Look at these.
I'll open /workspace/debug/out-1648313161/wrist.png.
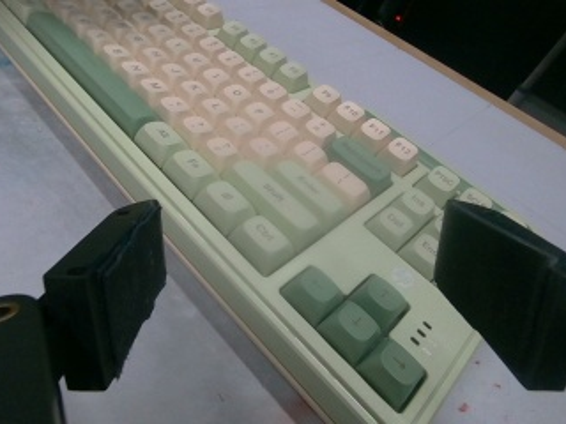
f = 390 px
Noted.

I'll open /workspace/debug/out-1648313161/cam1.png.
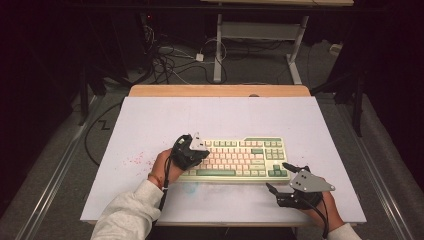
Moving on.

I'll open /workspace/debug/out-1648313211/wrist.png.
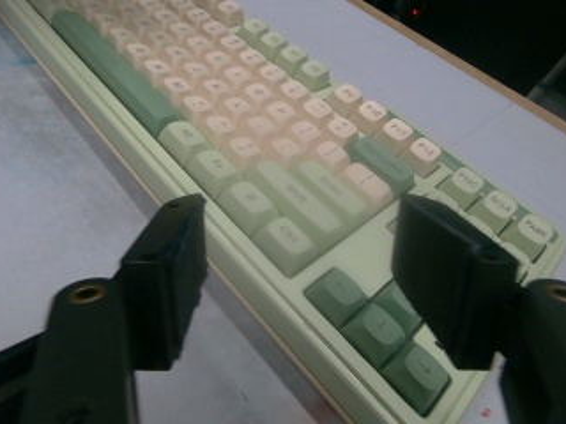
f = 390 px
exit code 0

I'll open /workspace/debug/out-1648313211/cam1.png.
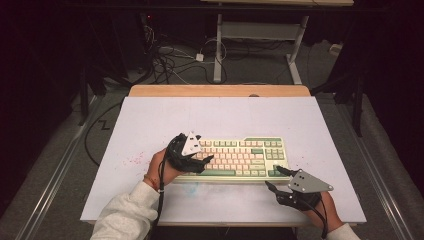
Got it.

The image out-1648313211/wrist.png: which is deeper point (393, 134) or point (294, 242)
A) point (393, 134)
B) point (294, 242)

A

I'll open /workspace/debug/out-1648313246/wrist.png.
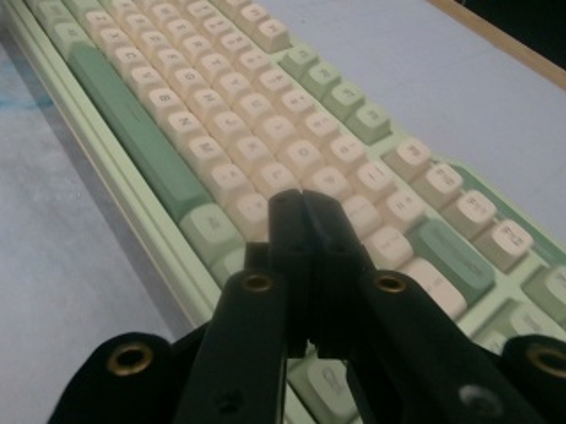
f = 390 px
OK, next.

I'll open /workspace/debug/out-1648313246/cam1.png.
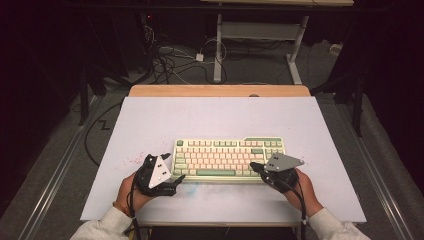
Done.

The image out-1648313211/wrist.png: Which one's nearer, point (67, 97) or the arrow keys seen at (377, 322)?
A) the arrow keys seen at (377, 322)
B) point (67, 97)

A

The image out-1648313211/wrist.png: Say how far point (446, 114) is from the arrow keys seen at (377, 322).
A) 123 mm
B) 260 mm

B

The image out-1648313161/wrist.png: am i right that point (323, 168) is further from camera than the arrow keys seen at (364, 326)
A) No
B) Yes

B

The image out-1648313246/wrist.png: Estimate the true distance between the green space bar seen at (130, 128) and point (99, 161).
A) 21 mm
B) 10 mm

A

